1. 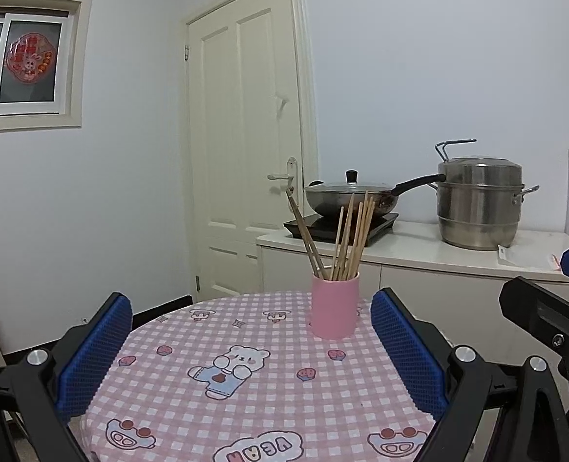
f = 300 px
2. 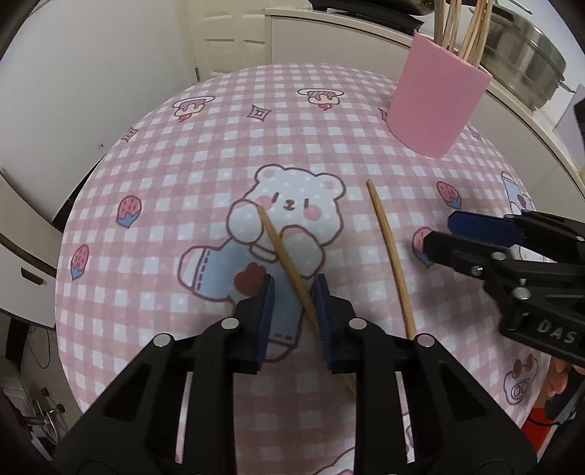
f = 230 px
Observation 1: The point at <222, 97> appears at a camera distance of 154.8 centimetres.
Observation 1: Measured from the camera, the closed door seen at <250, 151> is 150.9 centimetres away.
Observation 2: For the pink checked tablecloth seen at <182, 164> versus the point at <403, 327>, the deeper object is the pink checked tablecloth seen at <182, 164>.
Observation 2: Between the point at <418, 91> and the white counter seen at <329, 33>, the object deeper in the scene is the white counter seen at <329, 33>.
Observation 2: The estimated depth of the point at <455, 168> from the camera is 18.8 centimetres.
